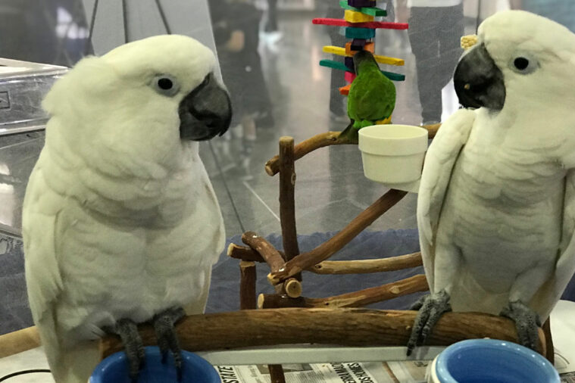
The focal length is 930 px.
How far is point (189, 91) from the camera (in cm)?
95.4
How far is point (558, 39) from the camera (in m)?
0.979
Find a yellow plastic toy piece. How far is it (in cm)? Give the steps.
Location: (376, 57)
Opposite edges: (322, 48), (404, 63)
Apparent span = √((404 - 322)² + (63 - 48)²) = 83 px
Real span ≈ 13.8 cm
Depth = focal length · real span / apparent span = 930 · 13.8 / 83 = 154.6 cm
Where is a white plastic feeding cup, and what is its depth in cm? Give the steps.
Location: (394, 154)
Opposite edges: (360, 129), (420, 175)
Apparent span = √((420 - 360)² + (175 - 129)²) = 76 px
Real span ≈ 11.2 cm
Depth = focal length · real span / apparent span = 930 · 11.2 / 76 = 137.1 cm
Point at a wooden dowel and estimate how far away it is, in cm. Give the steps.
Location: (321, 329)
Opposite edges: (103, 338), (539, 329)
Apparent span = √((539 - 103)² + (338 - 329)²) = 436 px
Real span ≈ 46.9 cm
Depth = focal length · real span / apparent span = 930 · 46.9 / 436 = 100.0 cm
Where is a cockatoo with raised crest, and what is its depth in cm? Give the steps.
Location: (514, 174)
Opposite edges: (478, 310), (554, 23)
Apparent span = √((554 - 478)² + (310 - 23)²) = 297 px
Real span ≈ 33.3 cm
Depth = focal length · real span / apparent span = 930 · 33.3 / 297 = 104.3 cm
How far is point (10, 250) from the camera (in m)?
1.693
